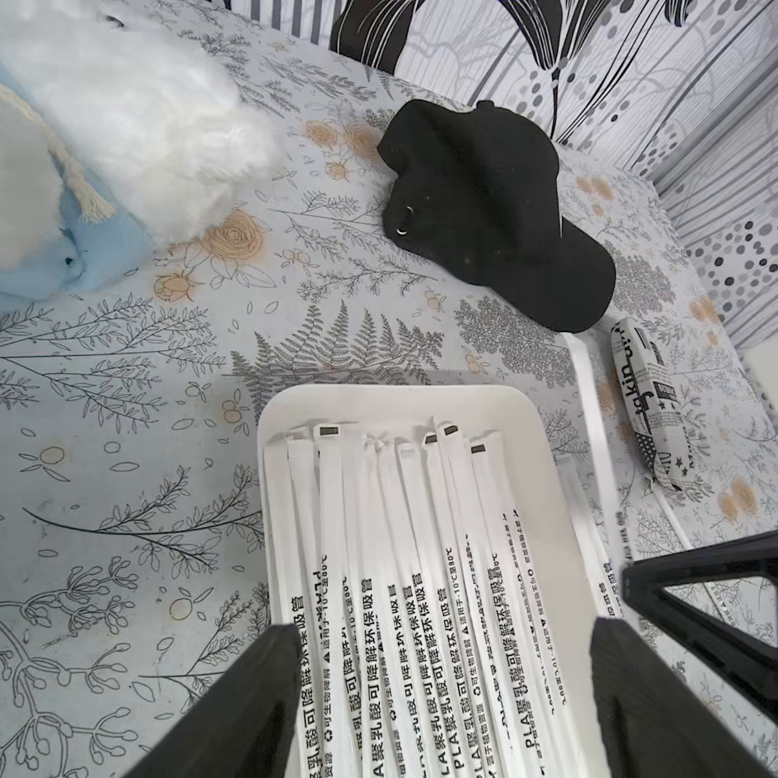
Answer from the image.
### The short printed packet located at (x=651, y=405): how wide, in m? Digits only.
0.049

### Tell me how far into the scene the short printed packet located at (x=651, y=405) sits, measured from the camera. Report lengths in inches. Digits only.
15.5

